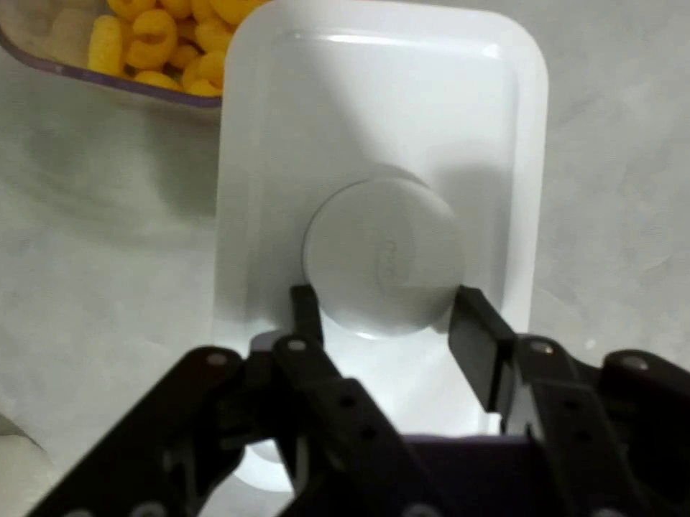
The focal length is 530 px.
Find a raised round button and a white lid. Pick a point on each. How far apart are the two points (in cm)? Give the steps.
Raised round button: at (383, 245), depth ≈ 17.3 cm
White lid: at (402, 100), depth ≈ 17.8 cm
Gap in the image plane ≈ 5.0 cm
Depth gap = 17.8 − 17.3 = 0.5 cm
Total distance = √(gap in the image plane² + depth gap²) = √(5.0² + 0.5²) = 5.0 cm
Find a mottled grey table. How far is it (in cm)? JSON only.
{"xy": [645, 187], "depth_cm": 38.5}
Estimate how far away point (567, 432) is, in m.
0.089
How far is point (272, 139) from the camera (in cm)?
17.5
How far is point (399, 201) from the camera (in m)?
0.172
